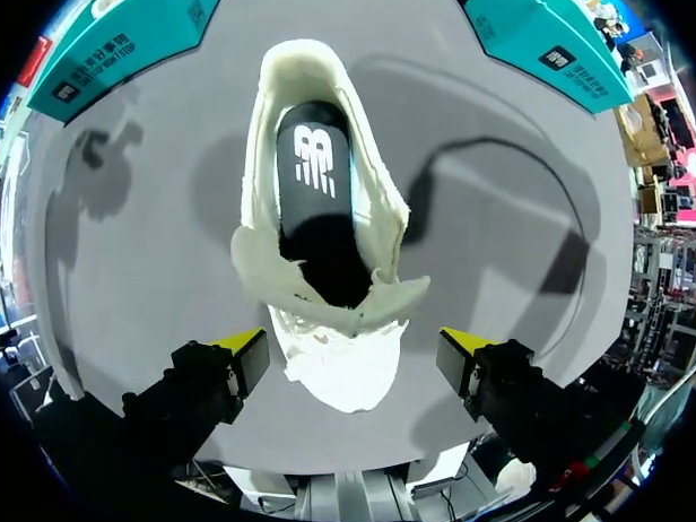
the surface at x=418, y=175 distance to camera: 218 millimetres
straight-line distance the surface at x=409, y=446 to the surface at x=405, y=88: 461 millimetres
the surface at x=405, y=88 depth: 205 millimetres
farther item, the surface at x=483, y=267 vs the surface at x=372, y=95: The surface at x=483, y=267
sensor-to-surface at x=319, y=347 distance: 159 millimetres
